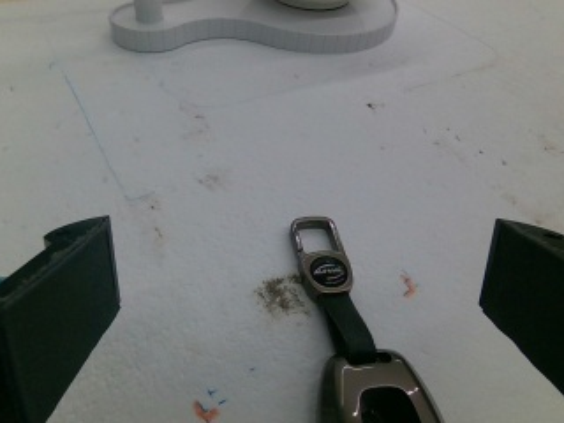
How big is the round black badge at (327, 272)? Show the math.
Actual span ≈ 1.5 cm
Edge pixels: (311, 272), (348, 272)
Span in pixels = 348 − 311 = 37 px
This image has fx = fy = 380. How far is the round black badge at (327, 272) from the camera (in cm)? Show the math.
Depth = focal length × actual span ÷ span in pixels = 380 × 1.5 ÷ 37 = 15.4 cm
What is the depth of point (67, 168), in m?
0.20
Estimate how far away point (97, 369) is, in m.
0.13
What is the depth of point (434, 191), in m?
0.21
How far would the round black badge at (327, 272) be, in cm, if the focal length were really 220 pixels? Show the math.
Depth = focal length × actual span ÷ span in pixels = 220 × 1.5 ÷ 37 = 8.9 cm
